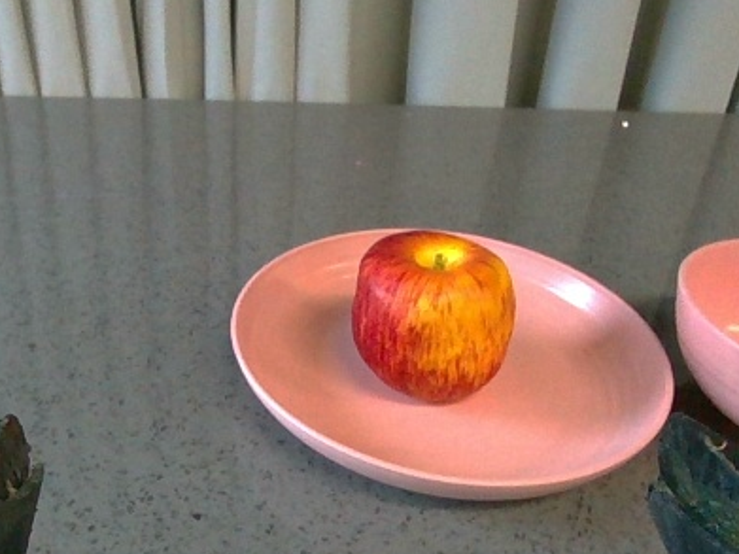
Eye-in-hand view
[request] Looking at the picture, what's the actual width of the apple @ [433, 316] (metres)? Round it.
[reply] Approx. 0.07 m.
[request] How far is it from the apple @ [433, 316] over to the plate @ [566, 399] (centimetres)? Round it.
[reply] Approx. 9 cm.
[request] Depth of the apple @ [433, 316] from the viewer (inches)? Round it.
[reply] Approx. 12 in.
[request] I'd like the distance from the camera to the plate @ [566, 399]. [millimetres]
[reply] Approx. 333 mm.
